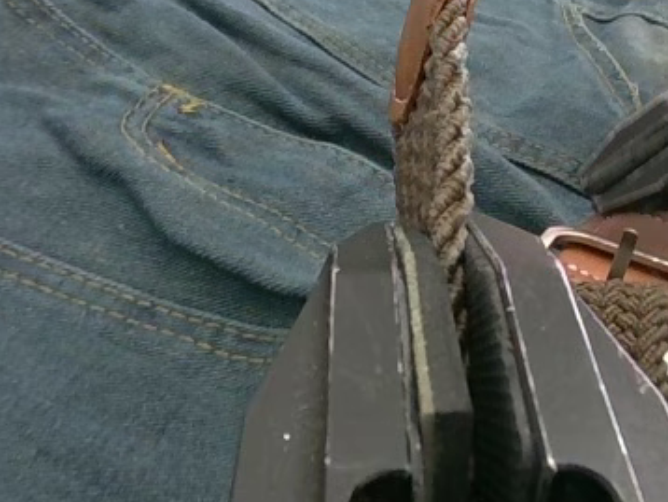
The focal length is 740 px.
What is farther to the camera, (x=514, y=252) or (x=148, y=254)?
(x=148, y=254)

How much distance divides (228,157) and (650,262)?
0.411 ft

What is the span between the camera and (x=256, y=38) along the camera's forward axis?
0.268m

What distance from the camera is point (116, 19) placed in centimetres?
25.9

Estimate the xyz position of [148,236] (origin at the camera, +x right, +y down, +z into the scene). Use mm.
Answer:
(-51, -4, 204)

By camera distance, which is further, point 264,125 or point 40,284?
point 264,125

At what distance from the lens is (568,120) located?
0.921 ft

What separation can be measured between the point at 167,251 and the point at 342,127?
0.078 meters

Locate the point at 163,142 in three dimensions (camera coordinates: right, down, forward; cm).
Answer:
(-5.2, -3.3, 22.5)

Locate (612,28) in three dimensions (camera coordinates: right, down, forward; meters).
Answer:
(0.140, -0.112, 0.353)

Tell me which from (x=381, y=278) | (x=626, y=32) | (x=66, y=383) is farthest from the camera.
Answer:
(x=626, y=32)

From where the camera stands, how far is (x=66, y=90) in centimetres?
23.7

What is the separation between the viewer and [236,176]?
0.221m

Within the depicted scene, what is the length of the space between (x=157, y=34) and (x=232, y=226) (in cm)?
9.2

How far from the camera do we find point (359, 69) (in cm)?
27.9

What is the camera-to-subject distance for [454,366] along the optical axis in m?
0.065

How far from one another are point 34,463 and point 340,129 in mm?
139

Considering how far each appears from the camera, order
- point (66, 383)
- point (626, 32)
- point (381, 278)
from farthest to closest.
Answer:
point (626, 32) > point (66, 383) > point (381, 278)

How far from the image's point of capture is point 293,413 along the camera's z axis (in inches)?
2.49

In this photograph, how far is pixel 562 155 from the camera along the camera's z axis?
26.1 centimetres

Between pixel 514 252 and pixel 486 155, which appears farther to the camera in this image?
pixel 486 155

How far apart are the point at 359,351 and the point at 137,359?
125 mm

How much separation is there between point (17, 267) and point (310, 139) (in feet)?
0.329
